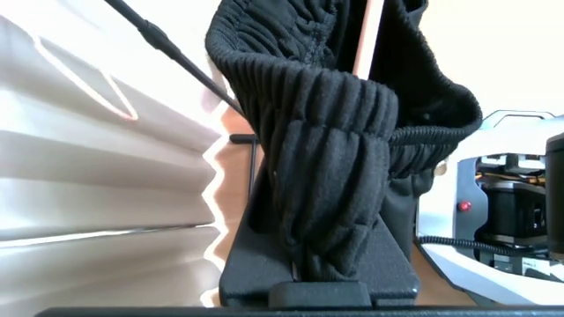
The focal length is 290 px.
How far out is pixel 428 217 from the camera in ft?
2.837

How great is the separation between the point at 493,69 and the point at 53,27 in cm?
139.7

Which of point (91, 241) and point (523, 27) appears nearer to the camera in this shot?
point (91, 241)

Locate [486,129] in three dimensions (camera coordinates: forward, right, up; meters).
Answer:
(0.862, 0.627, 0.094)

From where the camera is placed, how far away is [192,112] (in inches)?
42.91

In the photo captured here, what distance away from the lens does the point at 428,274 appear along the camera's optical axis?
1.037 metres

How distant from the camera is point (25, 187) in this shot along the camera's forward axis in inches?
21.19

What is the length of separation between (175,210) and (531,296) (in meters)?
1.066

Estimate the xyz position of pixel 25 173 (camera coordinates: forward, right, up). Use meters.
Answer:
(0.538, -0.483, -0.025)

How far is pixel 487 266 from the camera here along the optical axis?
31.76 inches

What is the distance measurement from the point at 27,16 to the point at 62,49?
0.077 meters

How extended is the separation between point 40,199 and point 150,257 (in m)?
0.397

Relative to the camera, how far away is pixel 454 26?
3.867ft

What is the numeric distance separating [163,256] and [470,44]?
1.412 metres

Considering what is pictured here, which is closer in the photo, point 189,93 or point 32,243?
point 32,243

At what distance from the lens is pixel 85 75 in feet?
2.129

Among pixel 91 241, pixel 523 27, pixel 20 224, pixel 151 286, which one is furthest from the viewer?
pixel 523 27

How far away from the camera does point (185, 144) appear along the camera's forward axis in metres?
1.077

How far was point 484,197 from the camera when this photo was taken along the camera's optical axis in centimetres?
83.4

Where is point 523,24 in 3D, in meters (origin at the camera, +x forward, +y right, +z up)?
(1.108, 0.947, 0.529)

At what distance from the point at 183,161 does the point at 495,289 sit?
1.045m

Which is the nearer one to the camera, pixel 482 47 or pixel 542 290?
pixel 542 290

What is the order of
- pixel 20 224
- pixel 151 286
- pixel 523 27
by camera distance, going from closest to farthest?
1. pixel 20 224
2. pixel 151 286
3. pixel 523 27
